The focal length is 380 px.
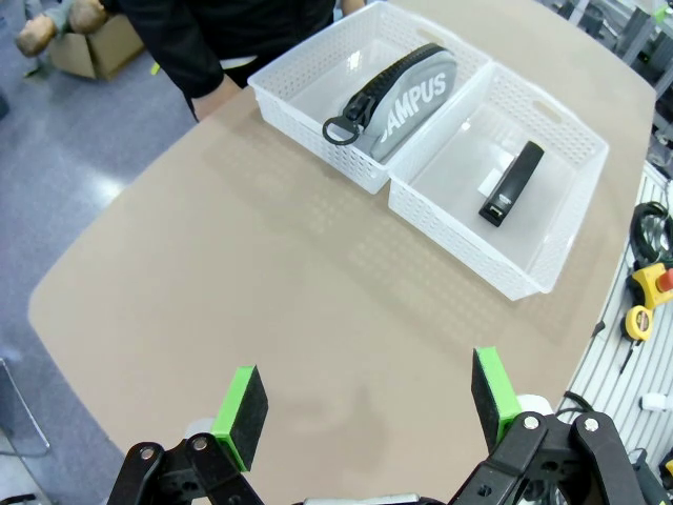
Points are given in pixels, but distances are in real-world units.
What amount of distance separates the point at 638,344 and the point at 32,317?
3.115ft

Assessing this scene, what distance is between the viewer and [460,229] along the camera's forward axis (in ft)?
1.248

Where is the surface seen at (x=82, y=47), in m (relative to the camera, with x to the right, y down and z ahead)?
(-1.352, -1.112, 1.462)

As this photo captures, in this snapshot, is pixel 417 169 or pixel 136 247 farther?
pixel 417 169

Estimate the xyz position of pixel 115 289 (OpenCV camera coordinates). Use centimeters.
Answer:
(-26.9, 3.7, 40.4)

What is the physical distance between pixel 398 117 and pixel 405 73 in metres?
0.062

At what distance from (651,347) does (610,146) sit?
39.1 cm

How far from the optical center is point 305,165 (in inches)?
18.87

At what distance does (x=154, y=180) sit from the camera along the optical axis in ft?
1.511

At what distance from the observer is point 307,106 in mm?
512

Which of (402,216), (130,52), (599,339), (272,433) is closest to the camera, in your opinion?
(272,433)

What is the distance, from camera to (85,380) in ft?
1.184

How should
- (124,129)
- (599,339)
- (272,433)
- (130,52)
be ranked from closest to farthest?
1. (272,433)
2. (599,339)
3. (124,129)
4. (130,52)

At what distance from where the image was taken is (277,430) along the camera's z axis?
36.1cm

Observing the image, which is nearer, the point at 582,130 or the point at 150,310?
the point at 150,310

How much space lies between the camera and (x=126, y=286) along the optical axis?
40.6cm

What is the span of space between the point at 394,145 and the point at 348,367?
0.290m

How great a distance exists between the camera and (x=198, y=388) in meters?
0.372

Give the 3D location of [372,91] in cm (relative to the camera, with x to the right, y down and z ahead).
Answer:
(3.9, -19.6, 41.6)

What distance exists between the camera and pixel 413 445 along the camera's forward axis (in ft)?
1.190

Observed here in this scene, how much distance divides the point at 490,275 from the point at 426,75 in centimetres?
27.5

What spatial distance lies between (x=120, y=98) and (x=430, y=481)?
2128 millimetres

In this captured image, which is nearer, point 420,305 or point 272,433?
point 272,433
